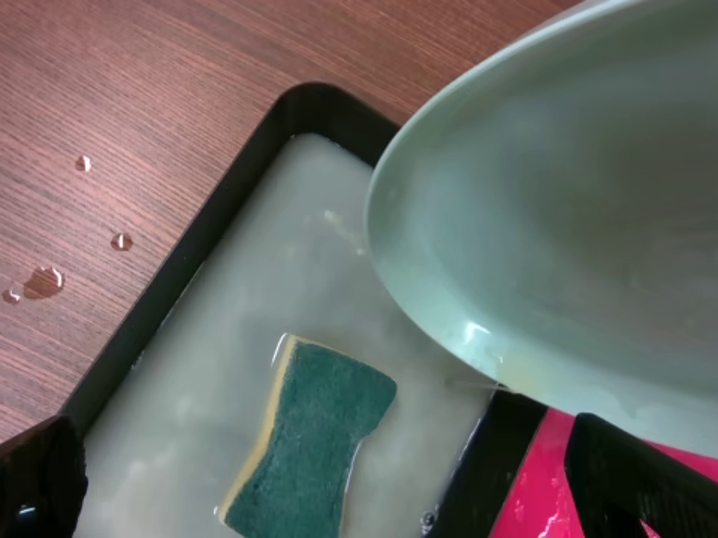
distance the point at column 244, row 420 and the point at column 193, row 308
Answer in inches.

about 2.4 inches

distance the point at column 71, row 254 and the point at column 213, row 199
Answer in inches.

about 3.4 inches

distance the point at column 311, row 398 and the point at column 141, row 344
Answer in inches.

about 3.4 inches

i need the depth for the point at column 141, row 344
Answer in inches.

about 8.9 inches

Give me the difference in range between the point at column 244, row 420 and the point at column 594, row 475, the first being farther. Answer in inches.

about 5.9 inches

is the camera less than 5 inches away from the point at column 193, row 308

no

